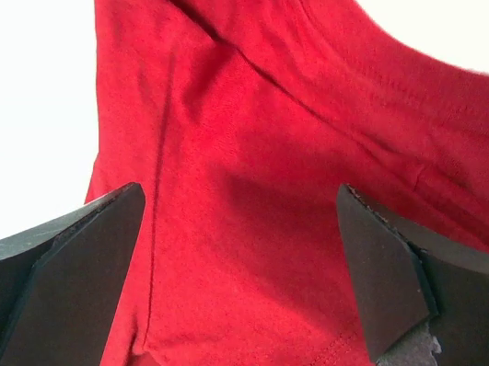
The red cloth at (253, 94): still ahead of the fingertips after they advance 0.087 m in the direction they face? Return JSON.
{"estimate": false}

